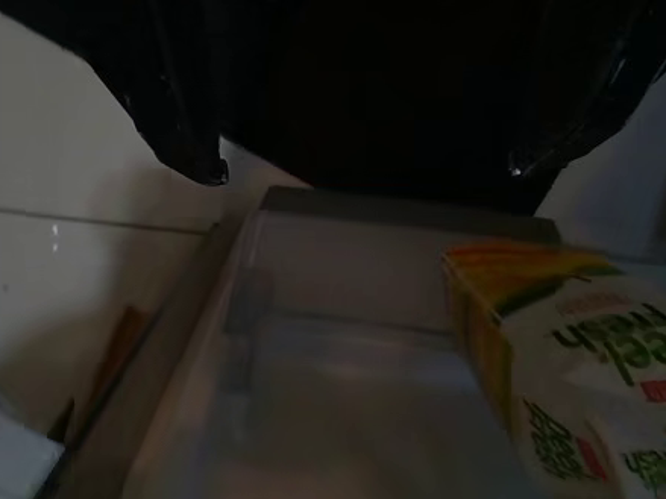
Prompt: Tell me how far into the scene pixel 34,37 sits, measured from the camera. I need it in meters. No need to be exact.
Response: Around 0.64 meters.

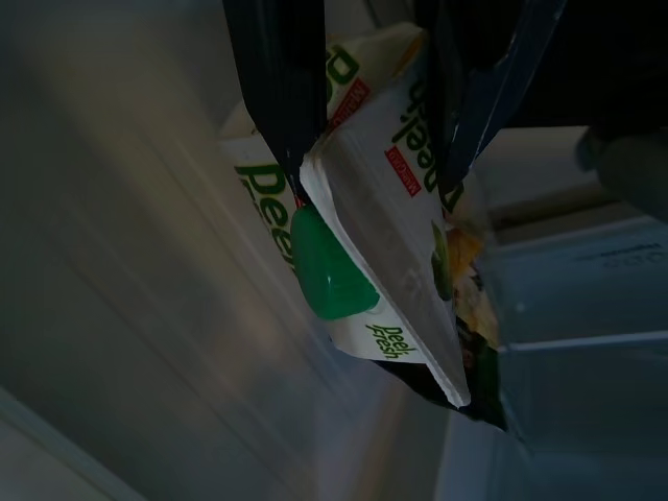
Prompt: Tell me how far into the scene pixel 586,128 sits, measured from the camera. I need it in meters. No need to be exact.
Response: Around 0.61 meters.

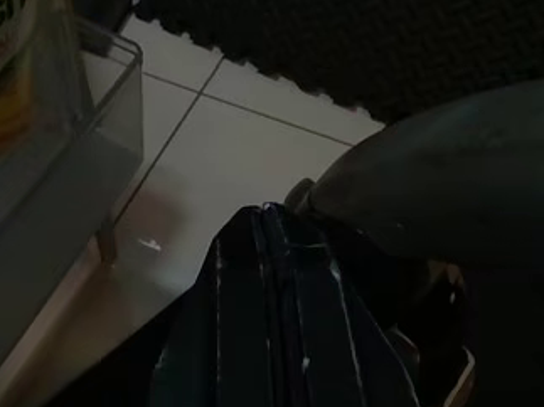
Prompt: Tell me how far into the scene pixel 287,64 sits, measured from the camera. I need it in meters. No need to be exact.
Response: Around 0.92 meters.

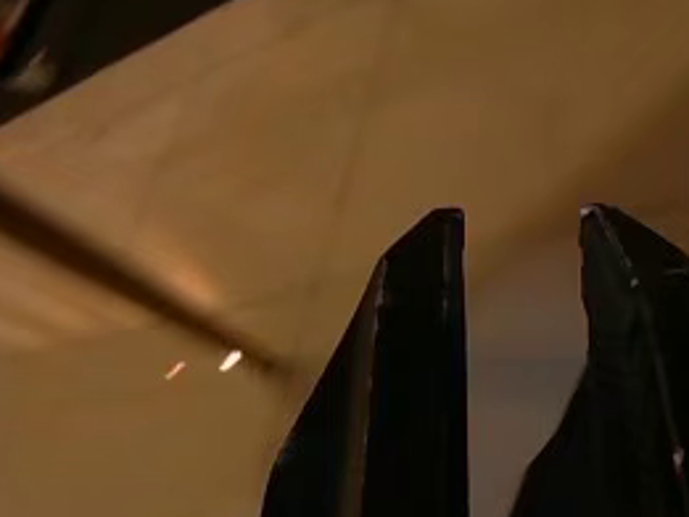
Prompt: Tell me how far into the scene pixel 418,375 sits, measured from the camera. I need it in meters. No need to be exact.
Response: Around 0.08 meters.

